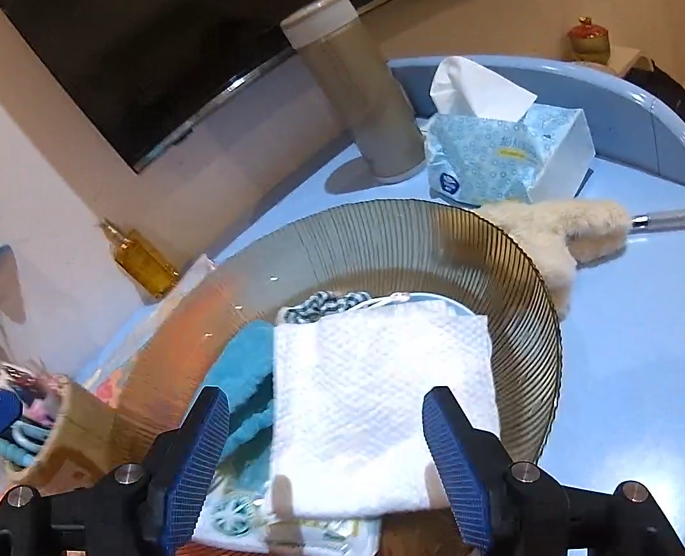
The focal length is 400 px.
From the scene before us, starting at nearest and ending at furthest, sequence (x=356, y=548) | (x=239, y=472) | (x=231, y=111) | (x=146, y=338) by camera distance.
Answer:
(x=356, y=548), (x=239, y=472), (x=146, y=338), (x=231, y=111)

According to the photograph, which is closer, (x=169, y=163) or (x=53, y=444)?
(x=53, y=444)

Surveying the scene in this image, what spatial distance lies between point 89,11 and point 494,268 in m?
0.440

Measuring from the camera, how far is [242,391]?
0.197 meters

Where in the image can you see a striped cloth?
[318,304]

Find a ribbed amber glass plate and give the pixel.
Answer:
(517, 256)

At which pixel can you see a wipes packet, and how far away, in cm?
[293,531], 15.7 cm

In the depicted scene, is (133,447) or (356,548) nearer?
(356,548)

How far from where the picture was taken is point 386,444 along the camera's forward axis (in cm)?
16.3

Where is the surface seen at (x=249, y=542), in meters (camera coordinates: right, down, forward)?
(-0.044, 0.128, 0.157)

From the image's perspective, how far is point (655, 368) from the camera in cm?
16.6

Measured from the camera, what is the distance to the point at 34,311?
1.461ft

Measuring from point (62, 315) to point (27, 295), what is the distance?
64mm

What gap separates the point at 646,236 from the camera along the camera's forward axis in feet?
0.718

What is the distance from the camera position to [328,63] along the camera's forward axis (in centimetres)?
32.7

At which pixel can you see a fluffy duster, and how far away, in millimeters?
[562, 236], 218 millimeters

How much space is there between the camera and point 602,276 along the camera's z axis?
22.2 cm

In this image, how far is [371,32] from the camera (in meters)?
0.520

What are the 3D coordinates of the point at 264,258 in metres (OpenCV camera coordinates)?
(-0.064, -0.016, 0.319)

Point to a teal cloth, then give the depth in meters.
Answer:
(248, 352), 0.216 meters

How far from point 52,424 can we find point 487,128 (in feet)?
1.264

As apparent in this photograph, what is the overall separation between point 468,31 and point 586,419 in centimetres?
68.2

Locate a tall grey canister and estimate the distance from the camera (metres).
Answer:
(357, 89), 0.345 metres
